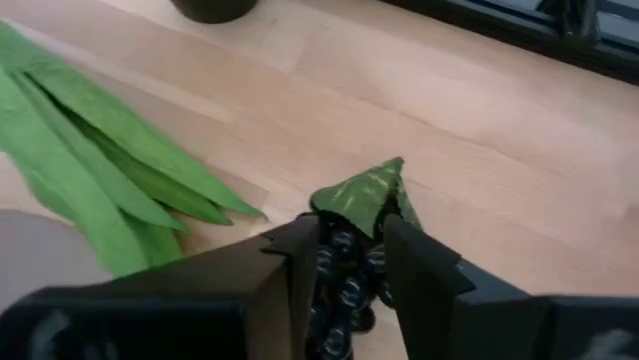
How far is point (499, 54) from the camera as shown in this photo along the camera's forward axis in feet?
0.904

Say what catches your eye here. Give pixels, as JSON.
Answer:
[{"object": "green leaf", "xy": [364, 192]}]

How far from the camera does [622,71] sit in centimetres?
26.8

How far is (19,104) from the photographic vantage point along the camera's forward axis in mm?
190

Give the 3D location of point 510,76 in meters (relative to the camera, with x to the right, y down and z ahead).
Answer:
(0.161, -0.086, 0.268)

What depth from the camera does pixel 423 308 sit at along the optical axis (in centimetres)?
7.3

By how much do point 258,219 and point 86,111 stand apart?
13.3 centimetres

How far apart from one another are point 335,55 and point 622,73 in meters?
0.241

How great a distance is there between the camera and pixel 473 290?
6.0 cm

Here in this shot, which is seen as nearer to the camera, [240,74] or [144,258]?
[144,258]

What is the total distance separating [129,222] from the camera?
176 millimetres

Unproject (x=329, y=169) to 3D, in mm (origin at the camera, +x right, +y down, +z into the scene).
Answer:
(8, -7, 238)

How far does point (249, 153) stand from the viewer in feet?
0.794

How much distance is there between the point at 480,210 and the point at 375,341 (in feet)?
0.381

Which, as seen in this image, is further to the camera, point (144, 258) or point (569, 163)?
point (569, 163)

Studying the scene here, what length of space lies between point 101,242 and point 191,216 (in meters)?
0.068

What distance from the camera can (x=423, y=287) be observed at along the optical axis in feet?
0.240
